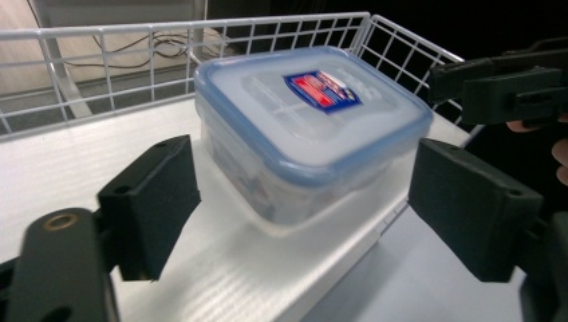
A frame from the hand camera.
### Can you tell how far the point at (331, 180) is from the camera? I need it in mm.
132 mm

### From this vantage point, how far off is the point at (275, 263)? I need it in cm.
13.7 cm

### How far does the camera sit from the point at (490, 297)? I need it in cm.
40.0 cm

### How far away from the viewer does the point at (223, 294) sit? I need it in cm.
12.2 cm

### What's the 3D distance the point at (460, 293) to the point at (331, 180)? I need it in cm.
37.9 cm

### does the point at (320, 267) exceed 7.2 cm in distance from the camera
yes

